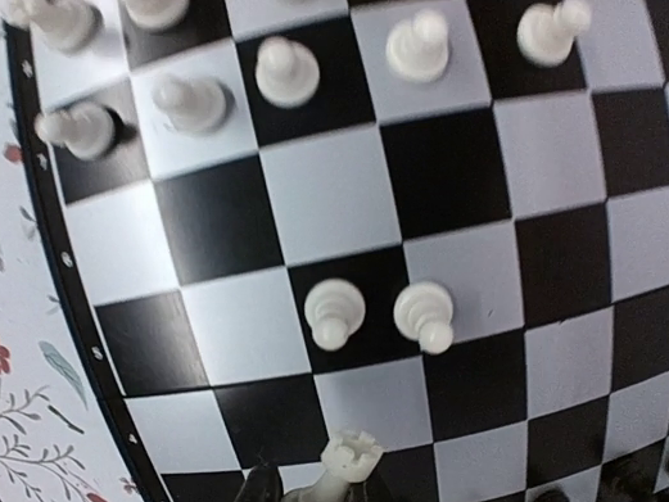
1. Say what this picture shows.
It shows a close view from above of a chessboard with white pieces on it, resting on a floral-patterned surface.
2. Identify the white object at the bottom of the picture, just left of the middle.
It is a white chess piece with a notched, castle-like top, which looks like a rook.
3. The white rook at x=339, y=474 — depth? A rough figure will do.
78 mm.
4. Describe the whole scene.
A black-and-white checkered chessboard fills most of the view, with white pieces lined up near the top and two white pawns standing side by side near the middle. Another white piece with a notched top is at the bottom edge, next to some dark parts. Along the left side, beyond the board's dark border, is a pale surface with a leaf and flower pattern.
